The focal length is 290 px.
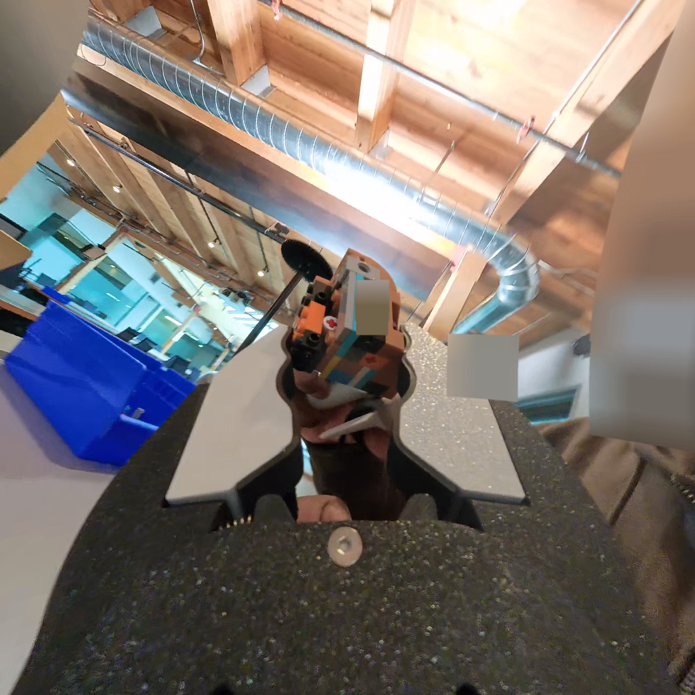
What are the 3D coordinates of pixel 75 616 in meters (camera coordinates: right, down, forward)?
(-0.042, 0.042, 0.045)

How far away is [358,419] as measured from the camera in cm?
16.9

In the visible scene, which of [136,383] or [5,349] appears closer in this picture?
[136,383]

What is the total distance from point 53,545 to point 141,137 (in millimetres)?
3773

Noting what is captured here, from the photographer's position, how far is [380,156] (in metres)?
2.55

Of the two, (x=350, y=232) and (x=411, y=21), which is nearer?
(x=411, y=21)

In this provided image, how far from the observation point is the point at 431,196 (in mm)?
1990

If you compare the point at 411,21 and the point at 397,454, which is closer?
the point at 397,454

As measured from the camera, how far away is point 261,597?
44mm

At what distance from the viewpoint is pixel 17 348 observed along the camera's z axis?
1.321ft

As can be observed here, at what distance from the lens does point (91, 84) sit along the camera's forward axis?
286.8cm

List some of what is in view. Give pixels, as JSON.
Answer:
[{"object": "lego model", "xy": [348, 335]}, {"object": "wooden ceiling", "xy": [432, 94]}]

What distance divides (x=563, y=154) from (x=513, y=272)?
693 mm

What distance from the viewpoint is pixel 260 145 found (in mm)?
2605

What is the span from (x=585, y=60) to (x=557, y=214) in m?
0.96

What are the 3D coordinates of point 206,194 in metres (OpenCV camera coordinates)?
(-1.992, -2.161, 4.130)

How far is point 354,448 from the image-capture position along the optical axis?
0.26 metres

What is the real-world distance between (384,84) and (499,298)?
5.689ft
